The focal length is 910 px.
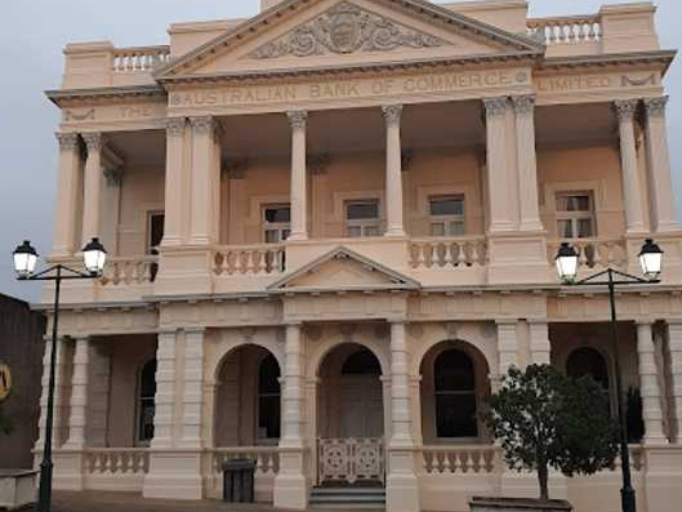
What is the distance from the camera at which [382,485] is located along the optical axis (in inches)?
828

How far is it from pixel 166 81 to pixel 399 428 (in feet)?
34.1

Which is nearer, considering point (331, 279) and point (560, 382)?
point (560, 382)

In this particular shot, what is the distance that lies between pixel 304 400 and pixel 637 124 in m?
11.0

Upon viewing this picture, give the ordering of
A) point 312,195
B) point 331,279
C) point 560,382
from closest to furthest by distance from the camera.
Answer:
point 560,382 → point 331,279 → point 312,195

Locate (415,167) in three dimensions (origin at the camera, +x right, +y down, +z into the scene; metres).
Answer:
(2.07, -2.47, 25.14)

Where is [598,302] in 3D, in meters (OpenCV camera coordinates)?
(5.97, 1.07, 21.23)

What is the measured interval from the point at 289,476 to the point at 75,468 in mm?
5544

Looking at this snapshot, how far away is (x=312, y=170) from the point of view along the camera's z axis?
25258 mm

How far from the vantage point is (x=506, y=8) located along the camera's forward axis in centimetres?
2273

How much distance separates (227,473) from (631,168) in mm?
11867

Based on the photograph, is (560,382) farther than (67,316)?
No

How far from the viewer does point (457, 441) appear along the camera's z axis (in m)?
22.7

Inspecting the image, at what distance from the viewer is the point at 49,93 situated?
2383 centimetres

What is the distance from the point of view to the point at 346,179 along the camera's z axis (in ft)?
82.9

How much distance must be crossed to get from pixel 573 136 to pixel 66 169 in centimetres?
1364

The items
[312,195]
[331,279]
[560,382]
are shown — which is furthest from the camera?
[312,195]

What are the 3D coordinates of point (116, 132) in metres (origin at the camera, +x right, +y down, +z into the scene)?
(-5.96, -3.29, 23.87)

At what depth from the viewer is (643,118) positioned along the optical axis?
74.2ft

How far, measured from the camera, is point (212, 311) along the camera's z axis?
21.9 meters

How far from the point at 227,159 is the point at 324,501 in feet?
33.7

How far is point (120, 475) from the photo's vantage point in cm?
2190
